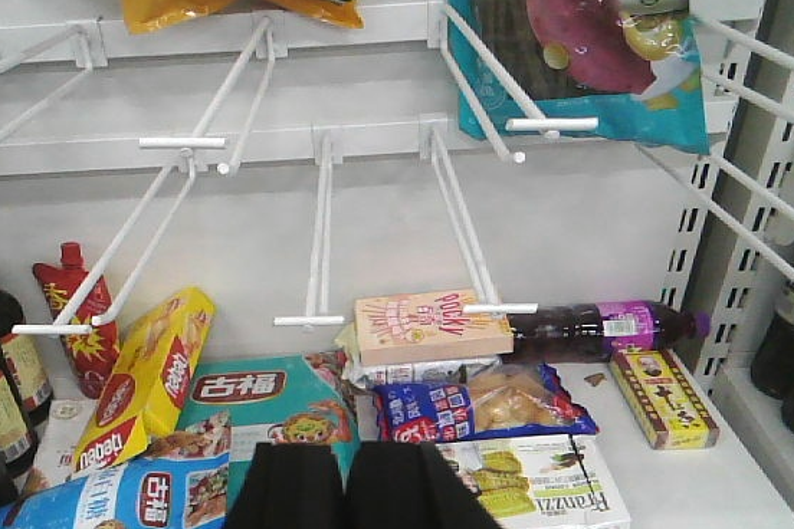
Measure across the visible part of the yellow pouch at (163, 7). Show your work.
Actual size ≈ 7.3 cm
Opposite edges: (122, 7), (223, 7)
Apparent size = 223 - 122 = 101 px
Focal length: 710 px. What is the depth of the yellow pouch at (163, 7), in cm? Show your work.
Depth = focal length * actual size / apparent size = 710 * 7.3 / 101 = 51.3 cm
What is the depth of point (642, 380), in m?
0.717
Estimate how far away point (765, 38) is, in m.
0.654
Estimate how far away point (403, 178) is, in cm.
69.5
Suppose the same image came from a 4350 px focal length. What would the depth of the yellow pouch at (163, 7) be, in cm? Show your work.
Depth = focal length * actual size / apparent size = 4350 * 7.3 / 101 = 314.4 cm
